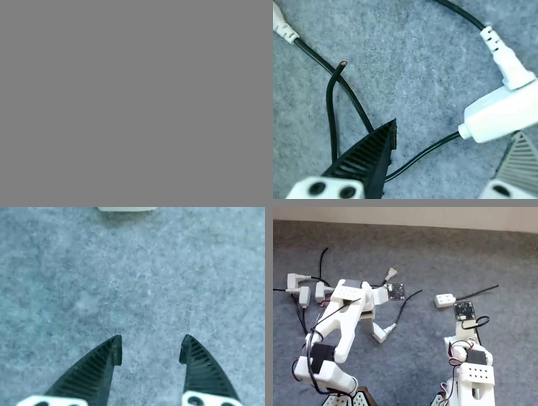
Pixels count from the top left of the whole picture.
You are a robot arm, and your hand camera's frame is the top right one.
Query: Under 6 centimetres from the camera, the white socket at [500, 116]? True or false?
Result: false
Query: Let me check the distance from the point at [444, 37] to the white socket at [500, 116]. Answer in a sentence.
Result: A straight line from the point at [444, 37] to the white socket at [500, 116] would be 61 millimetres long.
